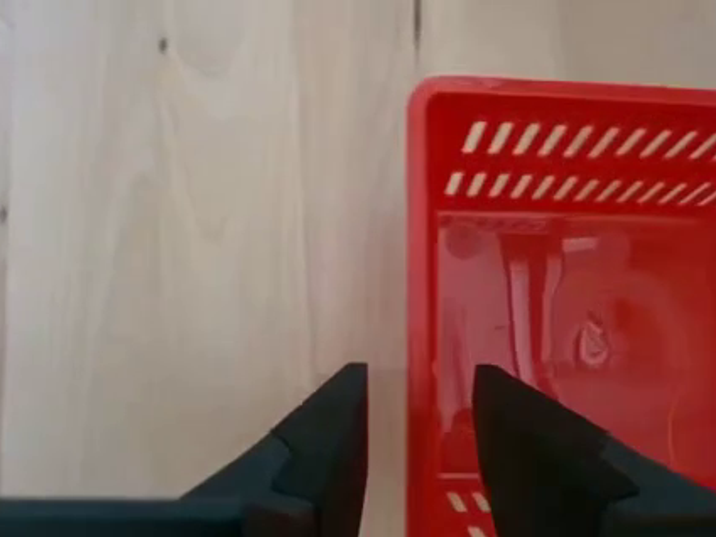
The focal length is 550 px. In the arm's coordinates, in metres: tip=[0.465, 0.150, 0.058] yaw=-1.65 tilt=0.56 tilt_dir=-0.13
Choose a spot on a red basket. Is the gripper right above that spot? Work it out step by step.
Red basket: at (661, 228)
Spot straight below the gripper: (398, 405)
Error right in the image ≈ 0.088 m
Error up in the image ≈ 0.057 m
Image right, in the arm's axes = (cos(yaw), sin(yaw)) = (cos(-1.65), sin(-1.65)) = (-0.079, -0.997)
Image up, in the arm's axes = (-sin(yaw), cos(yaw)) = (0.997, -0.079)
Move = error right × image right + error up × image up = 0.088 × (-0.079, -0.997) + 0.057 × (0.997, -0.079) = (0.050, -0.092) m
Goal = tip + move = (0.465, 0.150) + (0.050, -0.092) = (0.515, 0.058) m
Length of the move = √(0.050² + (-0.092)²) = 0.105 m
Lined up (within 0.02 m)? 0.105 ≥ 0.02, so no
